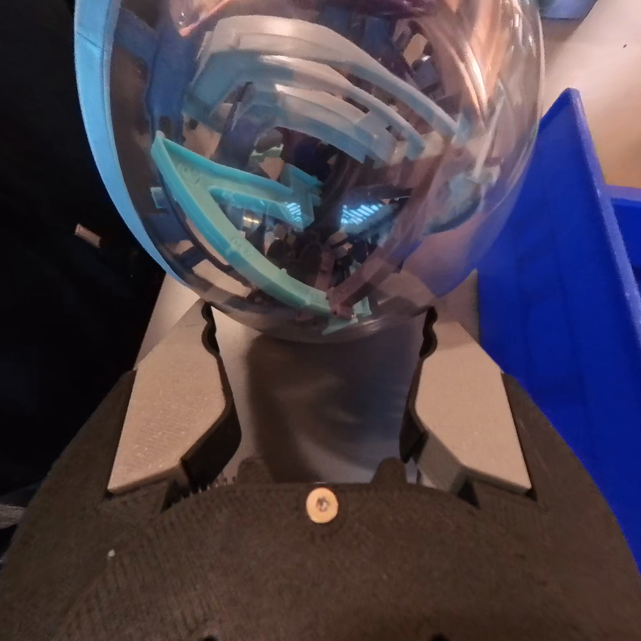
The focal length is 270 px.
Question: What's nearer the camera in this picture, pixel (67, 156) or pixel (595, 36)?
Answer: Pixel (67, 156)

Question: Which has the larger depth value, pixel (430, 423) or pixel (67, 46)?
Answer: Pixel (67, 46)

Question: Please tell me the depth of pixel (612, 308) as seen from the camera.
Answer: 0.087 m

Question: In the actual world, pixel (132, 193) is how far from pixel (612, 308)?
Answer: 0.150 m

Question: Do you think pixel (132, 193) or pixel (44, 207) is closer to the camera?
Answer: Pixel (132, 193)

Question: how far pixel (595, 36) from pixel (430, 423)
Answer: 0.568 m

